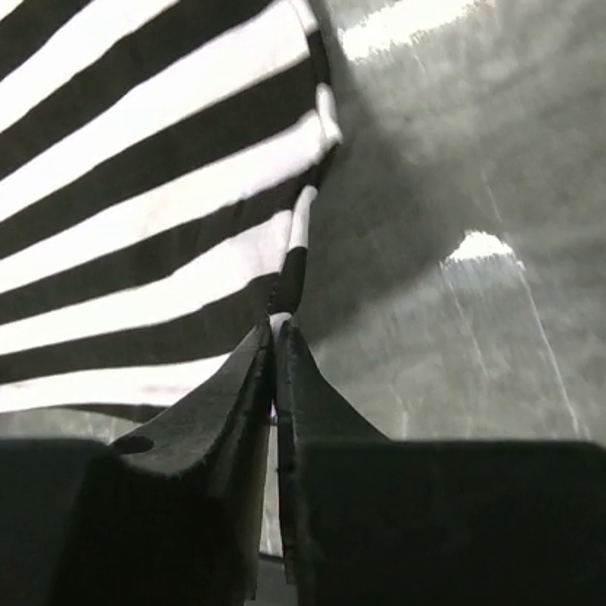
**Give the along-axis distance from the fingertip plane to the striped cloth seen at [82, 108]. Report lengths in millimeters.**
128

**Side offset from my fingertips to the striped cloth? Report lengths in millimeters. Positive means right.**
-88

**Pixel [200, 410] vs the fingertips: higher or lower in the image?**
lower

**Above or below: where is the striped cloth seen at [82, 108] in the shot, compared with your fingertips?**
above

